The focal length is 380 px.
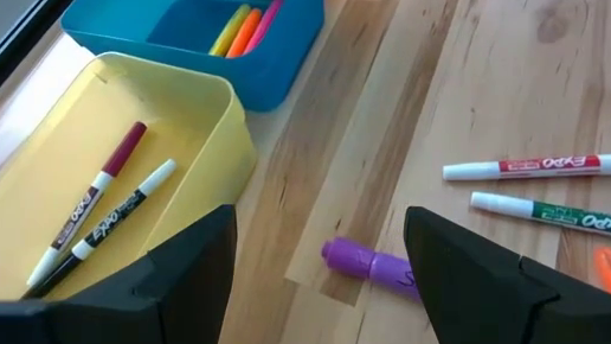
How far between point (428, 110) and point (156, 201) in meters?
0.197

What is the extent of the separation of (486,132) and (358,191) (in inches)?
3.46

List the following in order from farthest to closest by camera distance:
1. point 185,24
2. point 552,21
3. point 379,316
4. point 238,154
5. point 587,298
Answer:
point 185,24 > point 552,21 > point 238,154 > point 379,316 > point 587,298

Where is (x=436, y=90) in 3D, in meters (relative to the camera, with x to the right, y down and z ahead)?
(0.089, -0.056, 0.263)

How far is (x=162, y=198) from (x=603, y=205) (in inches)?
10.48

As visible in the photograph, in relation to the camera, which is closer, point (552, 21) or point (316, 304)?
point (316, 304)

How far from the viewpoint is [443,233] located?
8.9 centimetres

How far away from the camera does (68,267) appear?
25.2 cm

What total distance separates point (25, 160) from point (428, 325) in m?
0.262

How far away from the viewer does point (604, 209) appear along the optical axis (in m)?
0.207

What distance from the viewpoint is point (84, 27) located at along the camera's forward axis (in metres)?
0.305

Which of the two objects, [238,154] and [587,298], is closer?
[587,298]

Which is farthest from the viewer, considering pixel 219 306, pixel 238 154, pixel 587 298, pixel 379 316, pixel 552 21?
pixel 552 21

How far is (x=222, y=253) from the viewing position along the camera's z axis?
0.289 feet

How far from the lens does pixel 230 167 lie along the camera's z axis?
232 millimetres

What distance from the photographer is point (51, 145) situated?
0.252m

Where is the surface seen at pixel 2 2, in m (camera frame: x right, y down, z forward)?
(-1.782, -0.993, 2.145)

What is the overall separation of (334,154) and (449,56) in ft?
0.363

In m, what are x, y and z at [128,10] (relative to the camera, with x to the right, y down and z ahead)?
(-0.161, -0.146, 0.336)

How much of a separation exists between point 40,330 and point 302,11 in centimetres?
26.6

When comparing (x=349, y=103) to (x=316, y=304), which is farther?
(x=349, y=103)

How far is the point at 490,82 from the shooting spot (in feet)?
0.842

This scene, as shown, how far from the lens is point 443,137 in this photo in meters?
0.246
